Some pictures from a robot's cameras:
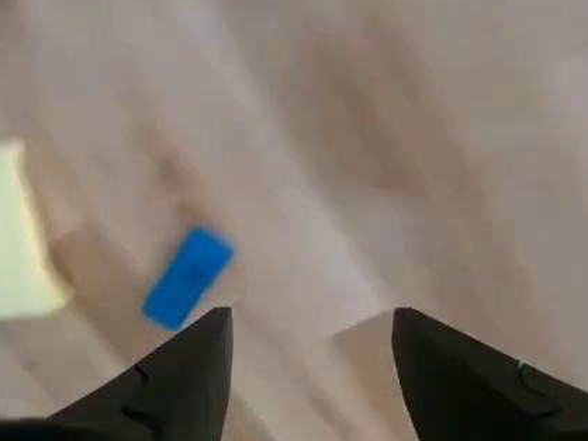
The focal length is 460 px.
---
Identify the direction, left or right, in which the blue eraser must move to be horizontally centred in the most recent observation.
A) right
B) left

A) right

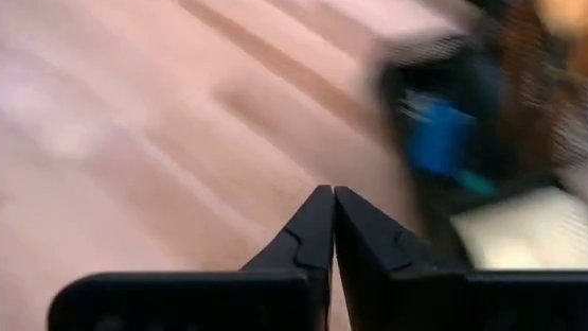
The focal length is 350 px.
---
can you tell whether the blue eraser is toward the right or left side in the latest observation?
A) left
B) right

B) right

